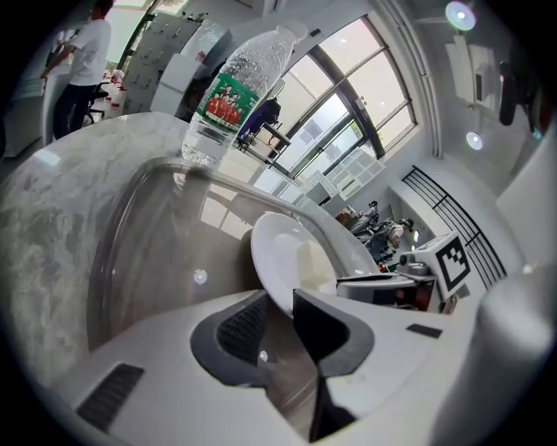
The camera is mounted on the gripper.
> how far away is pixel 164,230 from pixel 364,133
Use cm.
I get 430.0cm.
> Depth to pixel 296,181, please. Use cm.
Maybe 353.0cm.
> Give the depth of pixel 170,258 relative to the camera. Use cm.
Maybe 7.6cm.
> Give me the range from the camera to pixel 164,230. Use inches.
It's 3.3in away.
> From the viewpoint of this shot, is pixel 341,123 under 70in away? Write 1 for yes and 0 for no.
0
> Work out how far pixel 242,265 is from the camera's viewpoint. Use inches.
The camera is 4.6in from pixel 242,265.
